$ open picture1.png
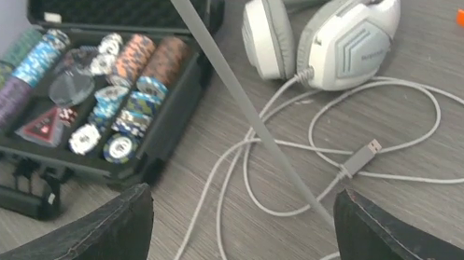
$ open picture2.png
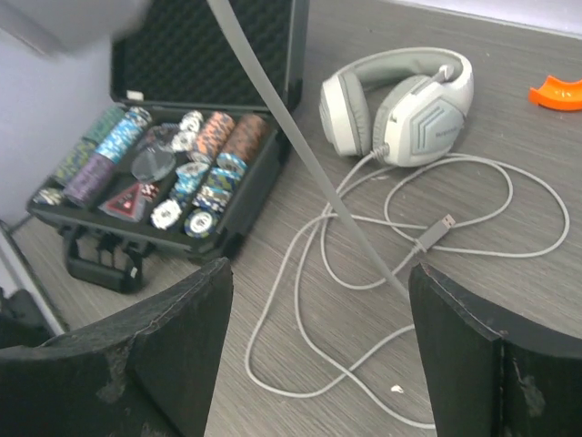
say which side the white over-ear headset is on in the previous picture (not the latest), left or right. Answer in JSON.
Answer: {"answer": "right"}
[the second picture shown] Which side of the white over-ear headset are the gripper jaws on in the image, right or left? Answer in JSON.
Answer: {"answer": "left"}
